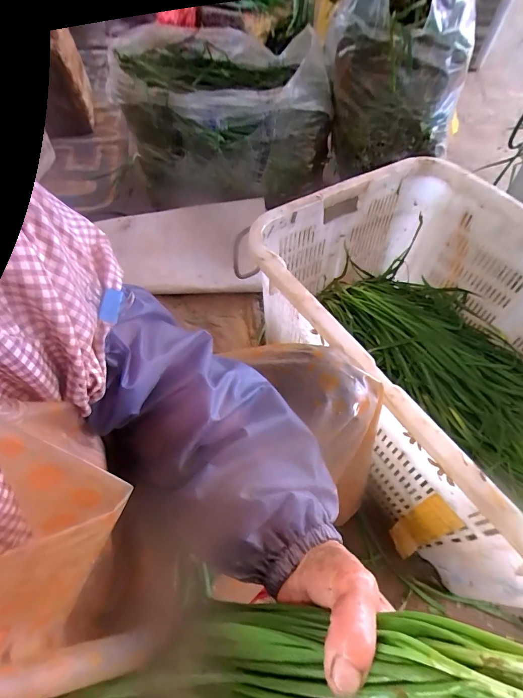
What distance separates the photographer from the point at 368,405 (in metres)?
0.359

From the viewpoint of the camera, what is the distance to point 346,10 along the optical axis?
2.433 feet

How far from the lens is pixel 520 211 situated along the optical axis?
636 mm

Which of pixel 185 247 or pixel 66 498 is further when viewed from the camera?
pixel 185 247

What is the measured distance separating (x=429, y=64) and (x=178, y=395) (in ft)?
3.005

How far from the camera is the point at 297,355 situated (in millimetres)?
361

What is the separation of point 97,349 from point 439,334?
696 millimetres

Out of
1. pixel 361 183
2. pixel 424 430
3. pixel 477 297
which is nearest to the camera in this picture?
pixel 424 430

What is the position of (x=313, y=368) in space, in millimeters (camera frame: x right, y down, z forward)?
(50, 19, 349)

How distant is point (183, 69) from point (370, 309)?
750 millimetres

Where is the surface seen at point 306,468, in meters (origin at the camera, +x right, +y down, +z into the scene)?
(0.036, 0.095, 0.286)

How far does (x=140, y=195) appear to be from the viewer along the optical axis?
125.9 centimetres

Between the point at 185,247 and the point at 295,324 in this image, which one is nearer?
the point at 295,324

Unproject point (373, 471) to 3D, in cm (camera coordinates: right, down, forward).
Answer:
(18.7, 20.5, 60.1)

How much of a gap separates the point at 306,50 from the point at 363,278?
0.564m

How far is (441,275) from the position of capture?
83.3 centimetres

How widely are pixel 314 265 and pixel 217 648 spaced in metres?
0.652

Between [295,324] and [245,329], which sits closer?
[295,324]

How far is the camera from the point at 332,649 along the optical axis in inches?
7.12

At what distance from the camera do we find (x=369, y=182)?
0.668 metres

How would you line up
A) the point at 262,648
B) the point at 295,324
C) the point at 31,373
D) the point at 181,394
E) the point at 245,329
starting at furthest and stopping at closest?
the point at 245,329 > the point at 295,324 > the point at 181,394 > the point at 262,648 > the point at 31,373

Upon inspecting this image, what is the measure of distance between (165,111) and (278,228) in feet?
1.553

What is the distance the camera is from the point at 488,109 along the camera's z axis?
1498mm
